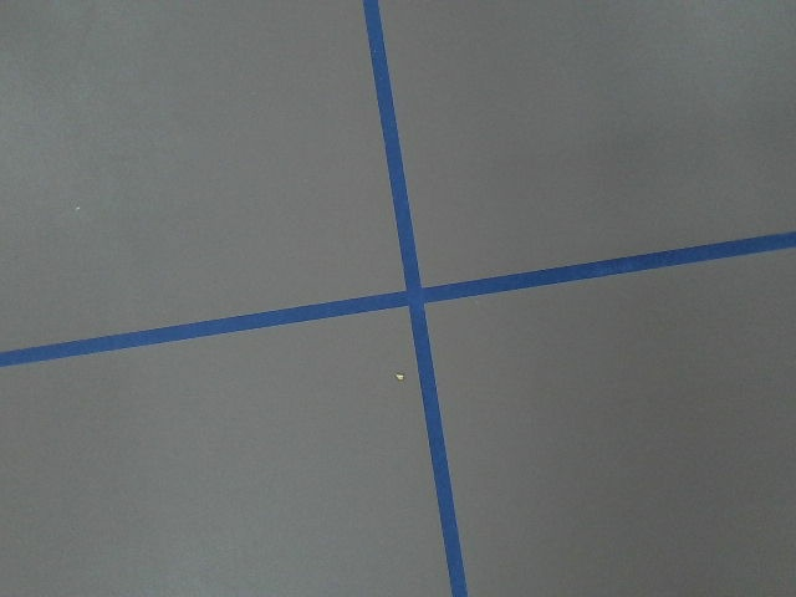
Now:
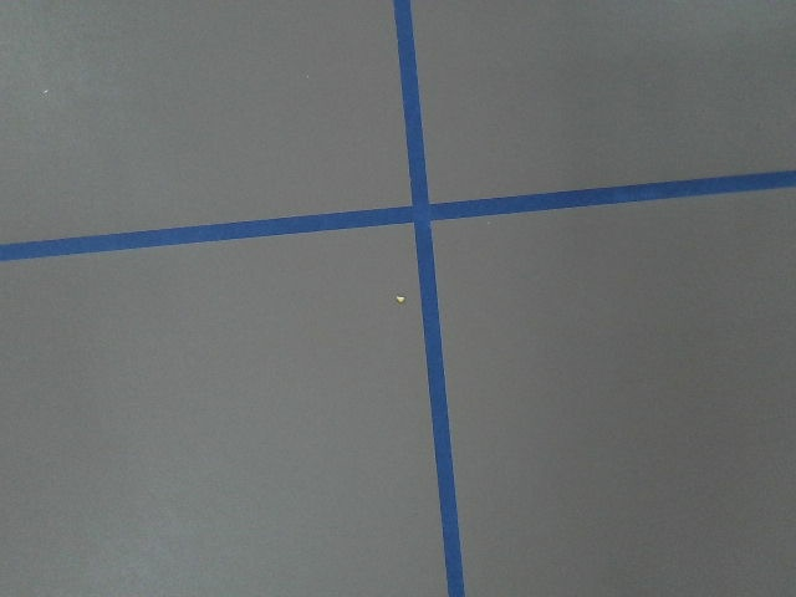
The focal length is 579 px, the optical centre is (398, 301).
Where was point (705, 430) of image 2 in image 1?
[699, 489]
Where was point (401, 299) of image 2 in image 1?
[400, 377]
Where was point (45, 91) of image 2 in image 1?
[78, 208]
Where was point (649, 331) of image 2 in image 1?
[637, 396]
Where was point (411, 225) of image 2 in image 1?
[406, 308]
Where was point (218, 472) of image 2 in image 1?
[242, 544]
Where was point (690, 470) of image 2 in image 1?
[688, 528]
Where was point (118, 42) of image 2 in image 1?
[139, 162]
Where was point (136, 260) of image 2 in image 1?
[161, 353]
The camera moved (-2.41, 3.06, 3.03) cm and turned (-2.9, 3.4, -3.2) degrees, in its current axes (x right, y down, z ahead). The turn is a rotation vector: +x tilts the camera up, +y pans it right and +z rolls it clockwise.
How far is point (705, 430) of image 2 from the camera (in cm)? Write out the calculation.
Match in image 1: (699, 489)
Lens distortion: small
With the camera's turn undone = (699, 489) rotated by (2.9, -3.4, 3.2) degrees = (643, 467)
Parallax in x = 643 - 705 = -62 px
Pixels from centre = 643 - 398 = 245 px
Depth = (focal length · move right - pixels from centre · move ahead) / parallax = (579 · (-2.41) - 245 · 3.03) / (-62) = (-1395.39 - 742.35) / (-62) = -2137.74 / (-62) = 34.5 cm
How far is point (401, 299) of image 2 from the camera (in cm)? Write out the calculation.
Match in image 1: (400, 377)
Lens distortion: small
With the camera's turn undone = (400, 377) rotated by (2.9, -3.4, 3.2) degrees = (362, 347)
Parallax in y = 347 - 299 = 48 px
Pixels from centre = 347 - 301 = 46 px
Depth = (focal length · move down - pixels from centre · move ahead) / parallax = (579 · 3.06 - 46 · 3.03) / 48 = (1771.74 - 139.38) / 48 = 1632.36 / 48 = 34.0 cm
